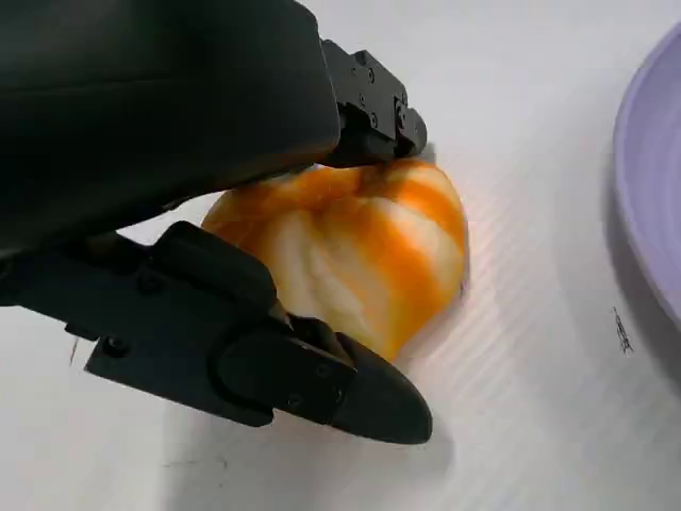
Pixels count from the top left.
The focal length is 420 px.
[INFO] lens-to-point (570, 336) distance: 0.125m
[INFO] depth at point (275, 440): 0.144m
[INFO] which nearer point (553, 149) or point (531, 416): point (531, 416)
